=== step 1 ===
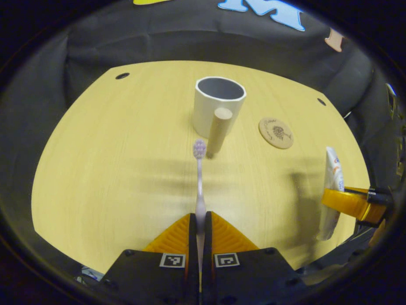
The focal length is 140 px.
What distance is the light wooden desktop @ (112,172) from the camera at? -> 20.8 centimeters
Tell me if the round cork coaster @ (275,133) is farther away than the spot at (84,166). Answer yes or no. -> yes
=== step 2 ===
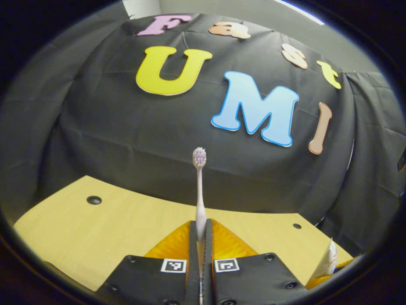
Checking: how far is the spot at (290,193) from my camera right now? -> 62.3 centimeters
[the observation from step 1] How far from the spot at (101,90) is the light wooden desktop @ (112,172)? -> 36.8 centimeters
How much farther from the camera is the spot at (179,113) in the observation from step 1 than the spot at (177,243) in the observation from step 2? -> 21.7 centimeters
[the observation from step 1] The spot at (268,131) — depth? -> 30.3 centimeters
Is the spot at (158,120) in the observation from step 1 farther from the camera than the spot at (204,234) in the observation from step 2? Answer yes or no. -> yes
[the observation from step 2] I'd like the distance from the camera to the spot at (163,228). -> 35.1 centimeters
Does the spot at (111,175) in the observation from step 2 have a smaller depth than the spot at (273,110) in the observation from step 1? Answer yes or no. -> no
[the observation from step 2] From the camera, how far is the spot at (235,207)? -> 58.8 centimeters
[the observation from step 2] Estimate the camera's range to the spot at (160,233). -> 32.3 centimeters
